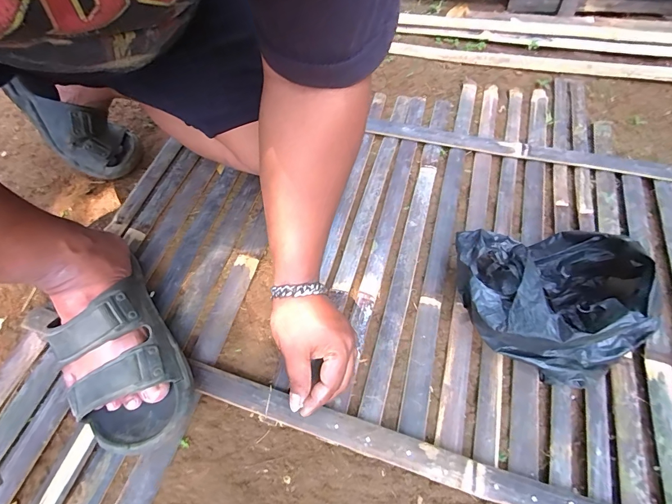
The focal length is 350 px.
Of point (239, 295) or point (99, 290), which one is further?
point (239, 295)

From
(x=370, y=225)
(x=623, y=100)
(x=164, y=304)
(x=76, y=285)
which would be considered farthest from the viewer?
(x=623, y=100)

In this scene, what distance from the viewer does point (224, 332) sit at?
44.2 cm

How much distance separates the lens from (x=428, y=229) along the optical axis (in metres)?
0.53

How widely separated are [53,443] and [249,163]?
0.41 meters

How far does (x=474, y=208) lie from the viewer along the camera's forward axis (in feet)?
1.76

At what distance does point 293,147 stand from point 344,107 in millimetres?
54

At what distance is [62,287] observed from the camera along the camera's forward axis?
35.7 cm

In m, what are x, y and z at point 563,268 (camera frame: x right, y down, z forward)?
(0.267, 0.019, 0.431)

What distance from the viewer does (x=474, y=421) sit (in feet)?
1.29

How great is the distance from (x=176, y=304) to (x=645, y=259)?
0.52m

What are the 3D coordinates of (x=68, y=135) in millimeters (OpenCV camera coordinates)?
(-430, -188, 542)

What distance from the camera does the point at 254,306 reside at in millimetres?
468

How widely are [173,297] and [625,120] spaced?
2.576 feet

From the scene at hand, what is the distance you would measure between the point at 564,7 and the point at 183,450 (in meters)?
1.08

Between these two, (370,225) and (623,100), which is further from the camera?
(623,100)

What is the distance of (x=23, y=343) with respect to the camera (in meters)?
0.43

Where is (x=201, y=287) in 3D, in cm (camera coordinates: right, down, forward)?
(-18.5, 4.8, 47.3)

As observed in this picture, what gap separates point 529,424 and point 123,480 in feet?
1.42

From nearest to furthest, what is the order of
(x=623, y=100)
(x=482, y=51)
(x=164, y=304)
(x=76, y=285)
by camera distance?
(x=76, y=285)
(x=164, y=304)
(x=623, y=100)
(x=482, y=51)

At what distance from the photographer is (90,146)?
0.56 meters

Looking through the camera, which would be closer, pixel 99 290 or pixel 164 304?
pixel 99 290

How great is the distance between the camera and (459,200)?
1.805ft
